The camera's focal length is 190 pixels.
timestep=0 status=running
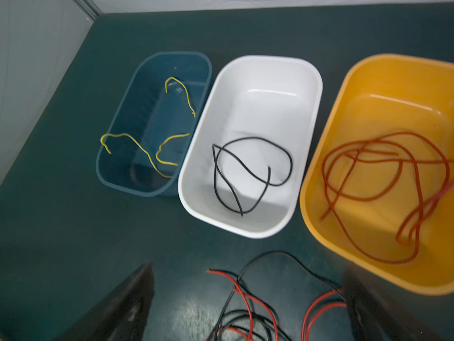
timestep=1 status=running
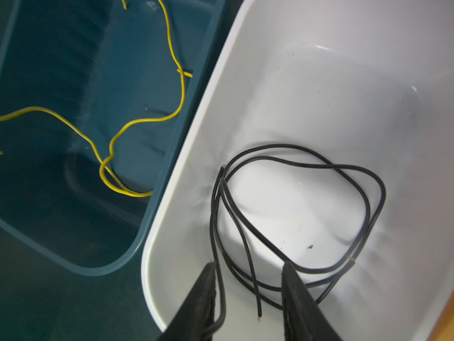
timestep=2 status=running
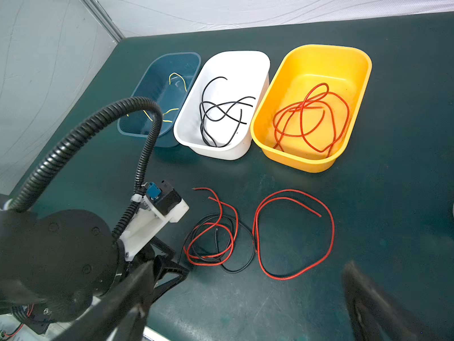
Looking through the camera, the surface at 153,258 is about 0.268 m away.
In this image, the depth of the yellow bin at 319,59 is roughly 0.379 m.
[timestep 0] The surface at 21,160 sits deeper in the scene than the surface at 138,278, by 0.442 m.
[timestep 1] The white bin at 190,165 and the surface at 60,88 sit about 0.169 m from each other.
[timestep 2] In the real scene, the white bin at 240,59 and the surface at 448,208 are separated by 0.465 m, point to point.
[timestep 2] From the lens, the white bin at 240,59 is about 0.448 m away.
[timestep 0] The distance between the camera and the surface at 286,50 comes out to 0.358 m.
